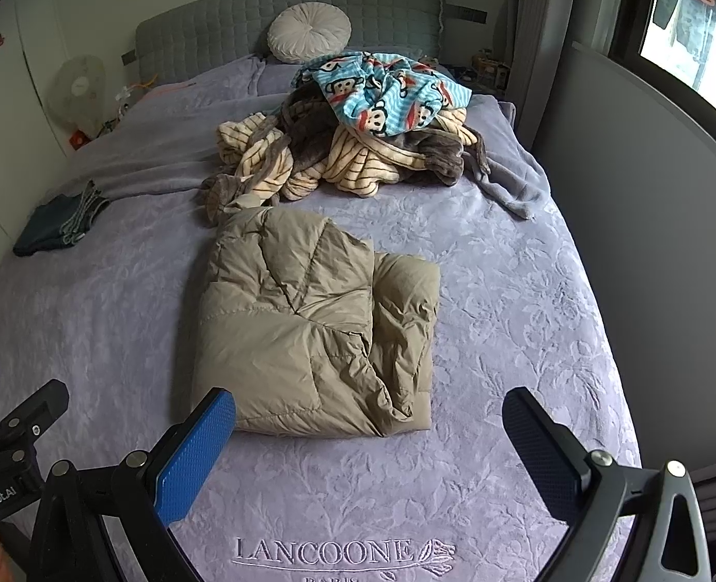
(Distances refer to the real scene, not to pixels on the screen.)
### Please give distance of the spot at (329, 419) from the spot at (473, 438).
Around 18.9 centimeters.

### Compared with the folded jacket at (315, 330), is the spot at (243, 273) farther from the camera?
yep

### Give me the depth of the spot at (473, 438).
Estimated at 33.5 centimeters.

